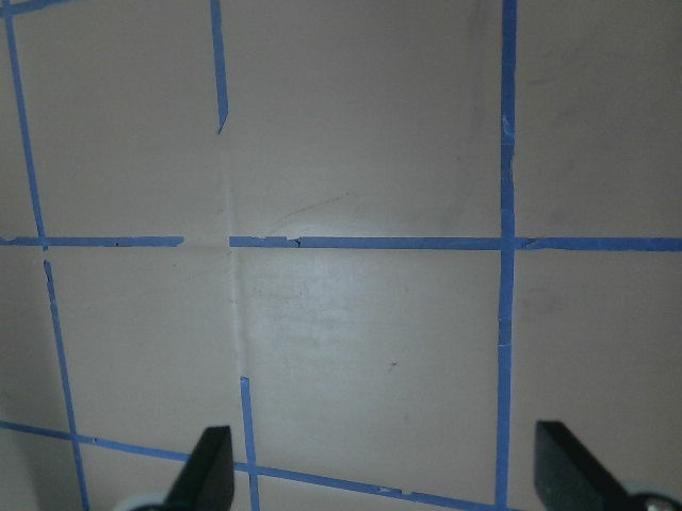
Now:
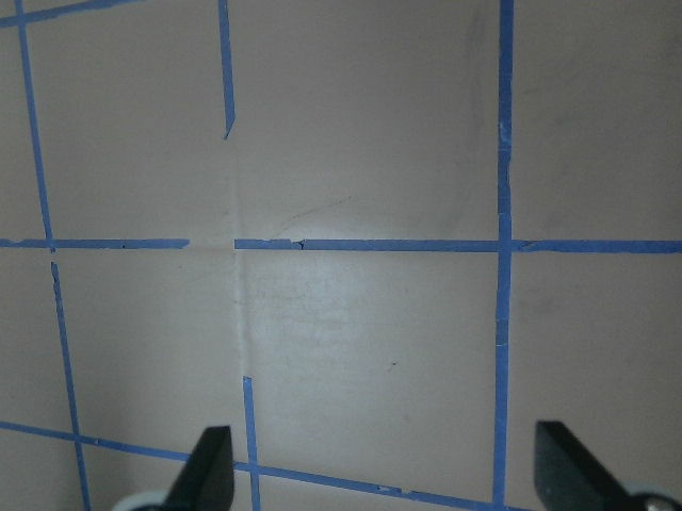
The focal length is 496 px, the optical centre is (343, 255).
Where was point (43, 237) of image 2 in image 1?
[35, 235]
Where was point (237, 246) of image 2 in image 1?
[232, 244]
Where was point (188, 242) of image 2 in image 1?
[182, 239]
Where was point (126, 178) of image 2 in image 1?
[118, 174]
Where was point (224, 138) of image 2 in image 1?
[217, 133]
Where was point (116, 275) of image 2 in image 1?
[110, 273]
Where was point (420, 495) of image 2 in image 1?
[421, 496]
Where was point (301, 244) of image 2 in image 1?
[297, 242]
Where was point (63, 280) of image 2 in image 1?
[56, 279]
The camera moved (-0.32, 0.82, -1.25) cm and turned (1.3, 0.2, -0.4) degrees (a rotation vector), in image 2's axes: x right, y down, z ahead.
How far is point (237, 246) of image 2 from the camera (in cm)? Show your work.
In image 1: (232, 244)
Lens distortion: small
Corrected for the turn = (232, 244) rotated by (-1.3, -0.2, 0.4) degrees = (230, 254)
Parallax in y = 254 - 246 = 8 px, too small to triangulate
Depth ≈ 48.2 cm
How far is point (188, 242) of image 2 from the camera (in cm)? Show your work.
In image 1: (182, 239)
Lens distortion: small
Corrected for the turn = (182, 239) rotated by (-1.3, -0.2, 0.4) degrees = (180, 249)
Parallax in x = 180 - 188 = -8 px, too small to triangulate
Depth ≈ 49.9 cm
